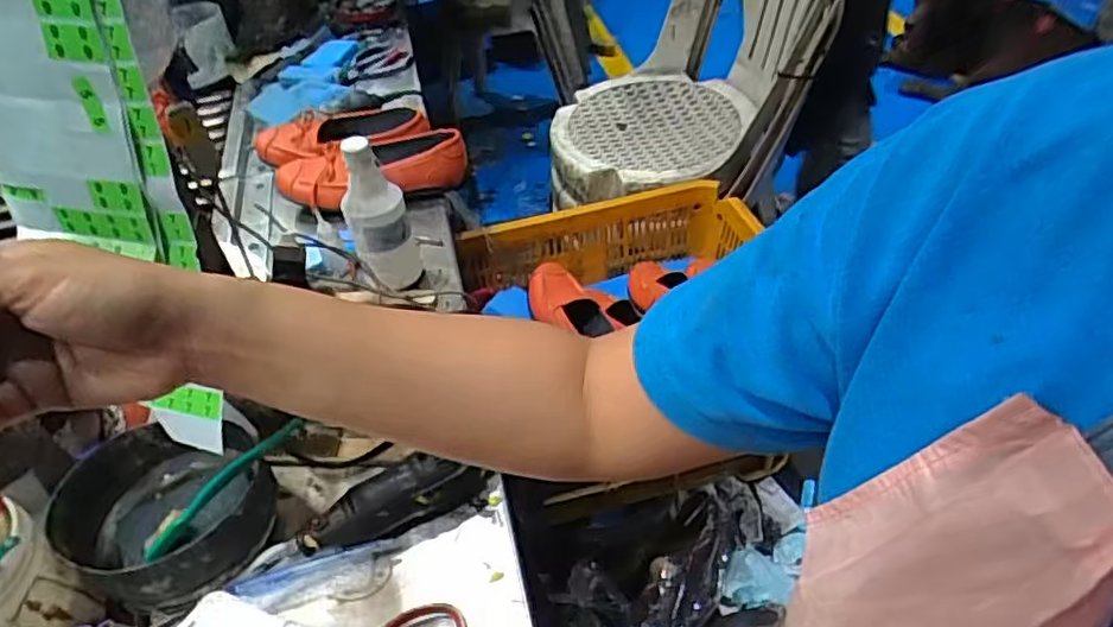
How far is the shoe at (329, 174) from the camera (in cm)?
99.3
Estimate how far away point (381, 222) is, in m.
0.78
